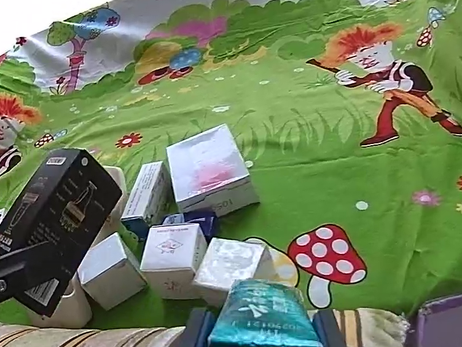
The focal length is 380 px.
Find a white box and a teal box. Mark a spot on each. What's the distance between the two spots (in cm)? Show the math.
White box: at (208, 170), depth ≈ 32.6 cm
Teal box: at (263, 346), depth ≈ 9.6 cm
Difference in the image plane ≈ 8.9 cm
Depth difference = 32.6 − 9.6 = 23.0 cm
Total distance = √(difference in the image plane² + depth difference²) = √(8.9² + 23.0²) = 24.7 cm
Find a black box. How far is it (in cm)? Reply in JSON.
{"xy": [68, 199], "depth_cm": 17.2}
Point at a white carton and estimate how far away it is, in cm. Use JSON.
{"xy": [109, 276], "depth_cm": 27.2}
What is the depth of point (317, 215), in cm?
31.1
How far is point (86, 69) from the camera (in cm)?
60.6
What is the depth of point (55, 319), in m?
0.271
